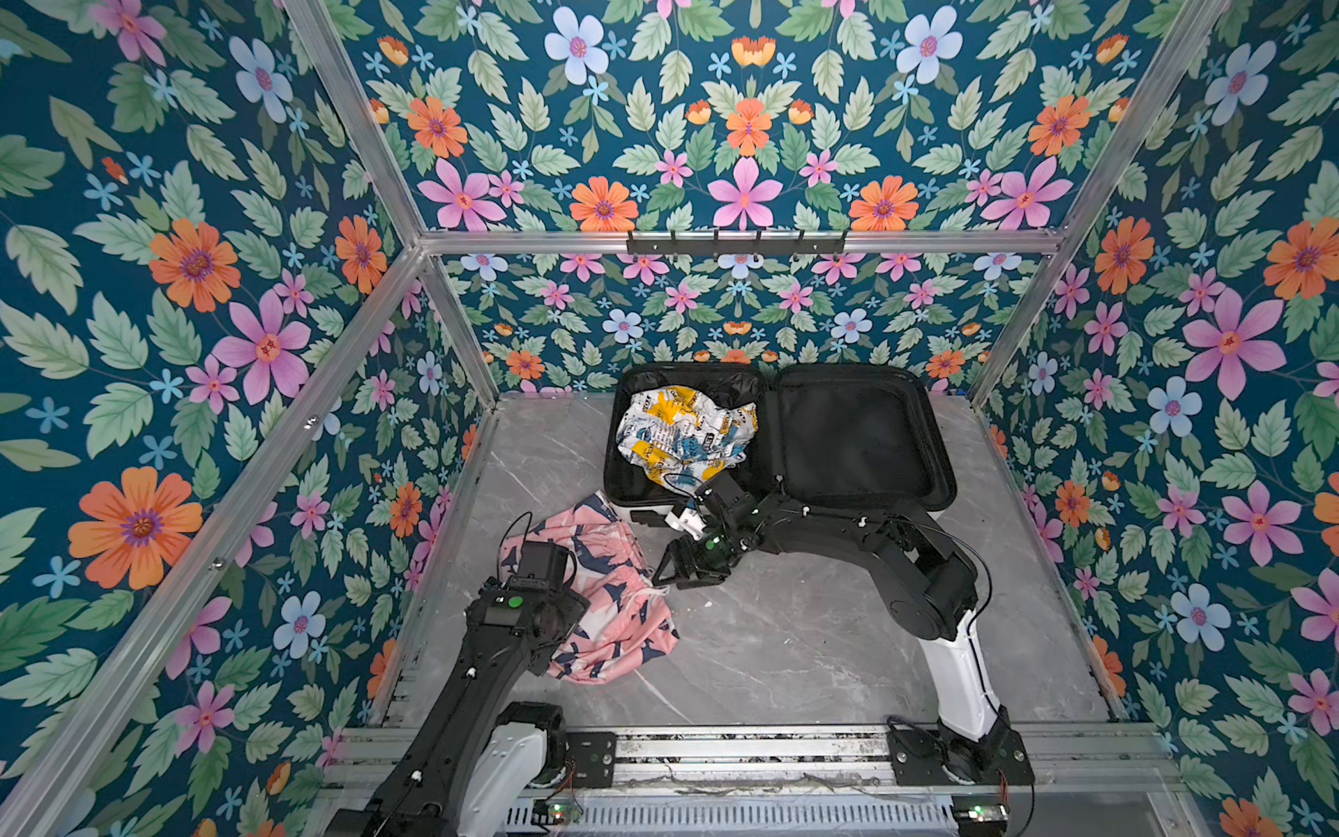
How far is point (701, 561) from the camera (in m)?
0.826
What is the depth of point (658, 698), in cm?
81.1
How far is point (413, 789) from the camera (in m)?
0.417
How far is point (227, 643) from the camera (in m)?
0.603
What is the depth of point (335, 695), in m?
0.773
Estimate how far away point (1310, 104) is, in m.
0.577
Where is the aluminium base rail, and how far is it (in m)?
(1066, 755), 0.764 m
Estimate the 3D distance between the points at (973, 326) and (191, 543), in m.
1.321
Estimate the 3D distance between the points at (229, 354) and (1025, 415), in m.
1.332
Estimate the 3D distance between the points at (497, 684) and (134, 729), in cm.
35.9
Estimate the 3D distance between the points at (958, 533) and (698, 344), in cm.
66.6
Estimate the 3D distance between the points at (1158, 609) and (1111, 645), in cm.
12.4
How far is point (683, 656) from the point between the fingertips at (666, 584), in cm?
12.0
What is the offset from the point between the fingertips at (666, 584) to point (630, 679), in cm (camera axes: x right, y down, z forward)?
-5.1, 12.8, -7.7
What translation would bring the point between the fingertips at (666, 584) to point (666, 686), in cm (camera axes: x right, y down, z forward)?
0.5, 14.6, -6.4
